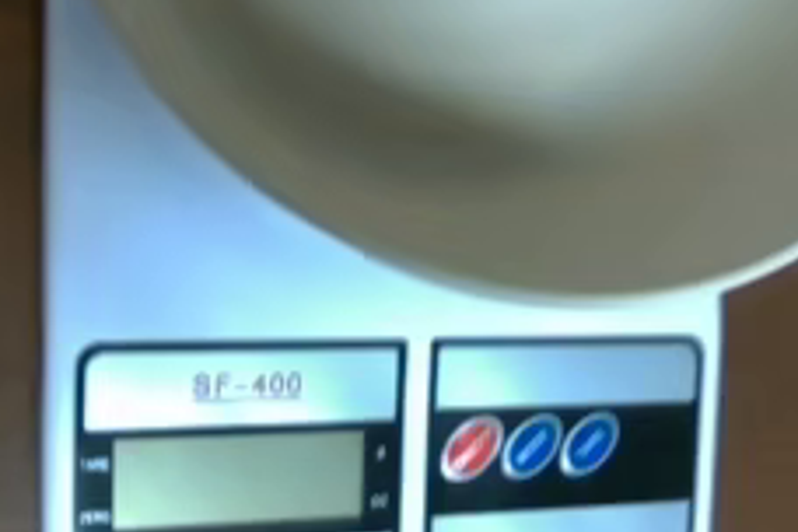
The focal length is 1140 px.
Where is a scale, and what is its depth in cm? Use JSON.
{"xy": [330, 418], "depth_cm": 23.8}
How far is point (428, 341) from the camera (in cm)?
24.4
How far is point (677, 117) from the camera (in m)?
0.220
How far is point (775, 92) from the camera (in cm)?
20.8
